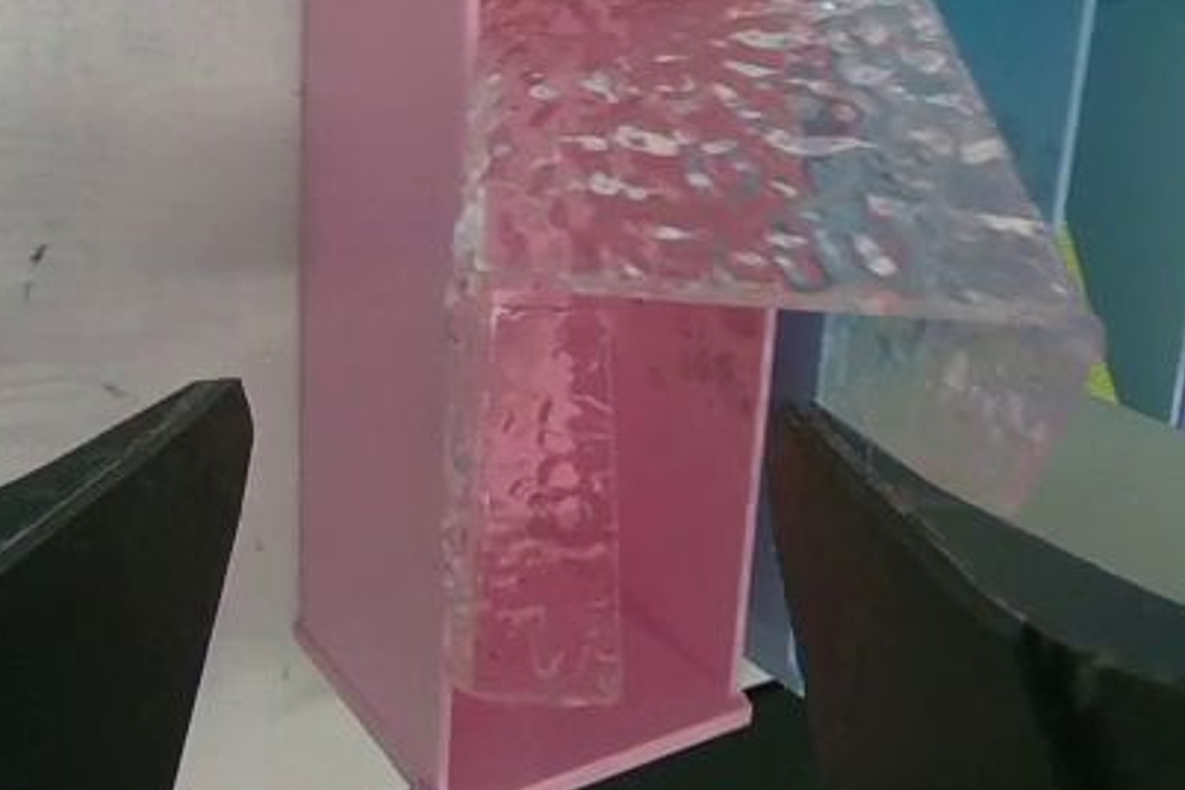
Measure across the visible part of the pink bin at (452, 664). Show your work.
Physical span ≈ 9.7 cm
Opposite edges: (305, 350), (768, 359)
Apparent span = √((768 − 305)² + (359 − 350)²) = 463 px
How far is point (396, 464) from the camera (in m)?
0.219
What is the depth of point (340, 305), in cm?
23.5
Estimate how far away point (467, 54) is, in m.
0.183
